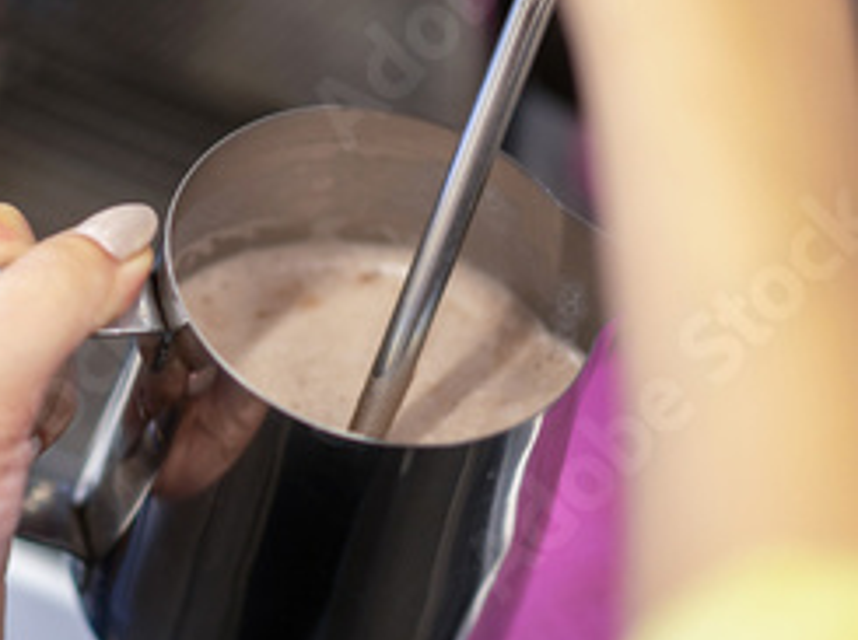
The magenta cloth and the stainless steel milk pitcher: which one is nearer to the camera?
=> The stainless steel milk pitcher
